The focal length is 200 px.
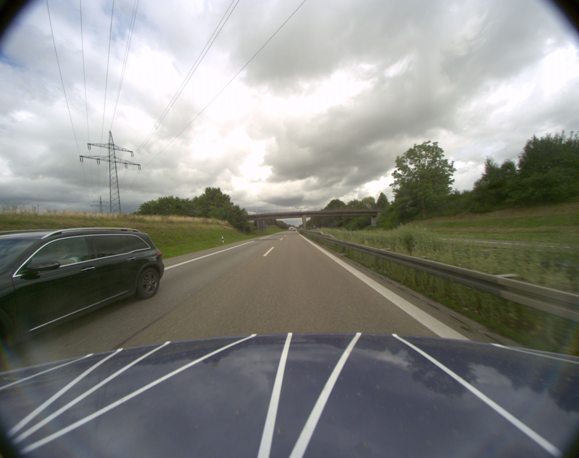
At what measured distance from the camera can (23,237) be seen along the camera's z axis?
369 inches

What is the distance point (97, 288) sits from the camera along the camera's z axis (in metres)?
3.53

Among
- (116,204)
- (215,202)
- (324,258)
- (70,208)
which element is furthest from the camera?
(116,204)

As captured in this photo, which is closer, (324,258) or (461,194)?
(324,258)

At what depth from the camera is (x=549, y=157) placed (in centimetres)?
1742

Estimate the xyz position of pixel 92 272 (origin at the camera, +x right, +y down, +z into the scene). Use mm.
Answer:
(-3559, 733, 3656)

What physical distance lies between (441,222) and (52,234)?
38.4 metres

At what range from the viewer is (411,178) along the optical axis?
3234cm

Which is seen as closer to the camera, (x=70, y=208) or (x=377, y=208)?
(x=70, y=208)

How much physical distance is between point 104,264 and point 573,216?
27.1m

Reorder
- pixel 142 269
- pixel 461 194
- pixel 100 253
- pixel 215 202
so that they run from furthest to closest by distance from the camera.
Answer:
pixel 215 202 → pixel 461 194 → pixel 142 269 → pixel 100 253

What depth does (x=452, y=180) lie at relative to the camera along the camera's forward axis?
3424cm

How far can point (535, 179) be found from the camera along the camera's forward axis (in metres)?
17.3

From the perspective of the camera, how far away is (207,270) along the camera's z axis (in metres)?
8.66

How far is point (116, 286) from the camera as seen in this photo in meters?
3.99

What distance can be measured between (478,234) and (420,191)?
12.6 m

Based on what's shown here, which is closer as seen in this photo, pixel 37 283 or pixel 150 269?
pixel 37 283

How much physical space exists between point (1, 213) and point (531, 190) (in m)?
37.9

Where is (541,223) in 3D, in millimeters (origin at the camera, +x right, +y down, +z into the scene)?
(20571, -655, 16703)

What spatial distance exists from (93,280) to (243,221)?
2132 inches

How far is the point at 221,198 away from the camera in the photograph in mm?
52974

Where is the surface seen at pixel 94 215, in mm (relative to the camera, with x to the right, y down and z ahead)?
(-14573, -1143, 15072)

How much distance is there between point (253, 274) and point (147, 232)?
49.6ft
